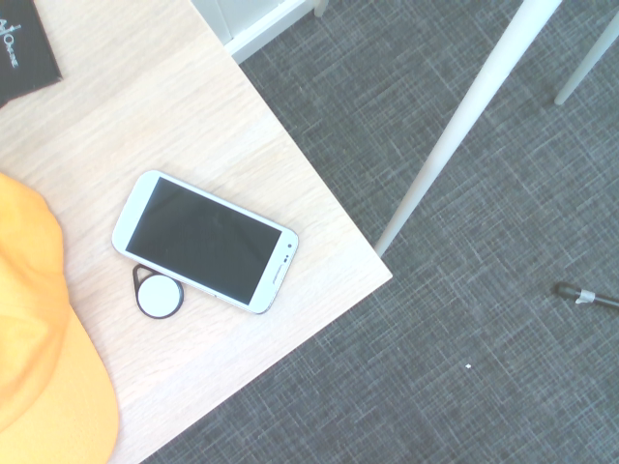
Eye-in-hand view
Q1. check: width of the white phone < 0.03 m? Reply YES or NO.
A1. NO

Q2. Width across the round tag, please.
A2. The round tag: about 0.037 m.

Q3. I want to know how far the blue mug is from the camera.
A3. I don't see any blue mug in this image.

